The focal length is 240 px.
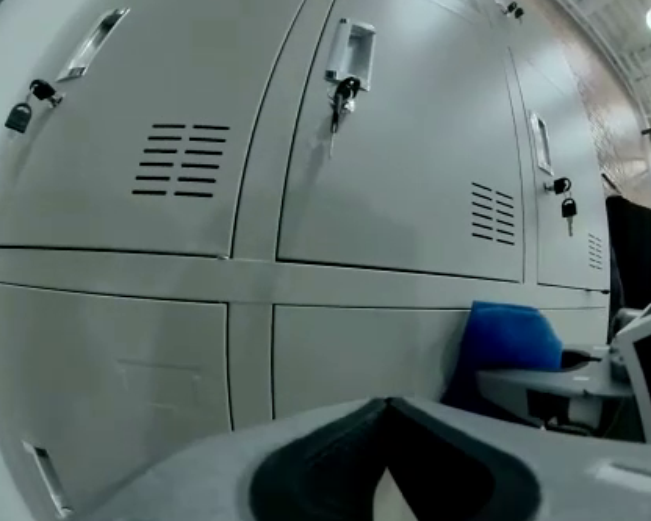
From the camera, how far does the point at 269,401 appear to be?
163 mm

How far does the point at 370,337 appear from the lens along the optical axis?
17.8cm

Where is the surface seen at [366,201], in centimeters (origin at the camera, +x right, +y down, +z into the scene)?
(3.2, -4.9, 19.0)

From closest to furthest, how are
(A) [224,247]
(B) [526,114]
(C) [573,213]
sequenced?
(A) [224,247], (C) [573,213], (B) [526,114]

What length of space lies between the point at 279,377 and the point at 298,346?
1.09 inches

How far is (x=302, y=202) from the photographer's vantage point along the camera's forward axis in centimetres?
18.3

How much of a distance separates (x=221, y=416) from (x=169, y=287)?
10.1 cm

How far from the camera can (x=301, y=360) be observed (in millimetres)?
169

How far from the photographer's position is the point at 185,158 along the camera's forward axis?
0.17m

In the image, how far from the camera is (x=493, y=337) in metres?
0.14

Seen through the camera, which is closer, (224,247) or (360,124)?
(224,247)

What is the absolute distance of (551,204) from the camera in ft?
0.76

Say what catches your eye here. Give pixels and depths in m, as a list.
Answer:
- blue cloth [514, 338]: 0.136 m

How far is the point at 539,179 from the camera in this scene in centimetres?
23.2

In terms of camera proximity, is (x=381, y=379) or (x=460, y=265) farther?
(x=460, y=265)

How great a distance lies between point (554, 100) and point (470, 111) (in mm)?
285

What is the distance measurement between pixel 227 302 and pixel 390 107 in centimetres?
22.0

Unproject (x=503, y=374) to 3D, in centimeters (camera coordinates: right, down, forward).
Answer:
(12.3, 8.1, 12.4)
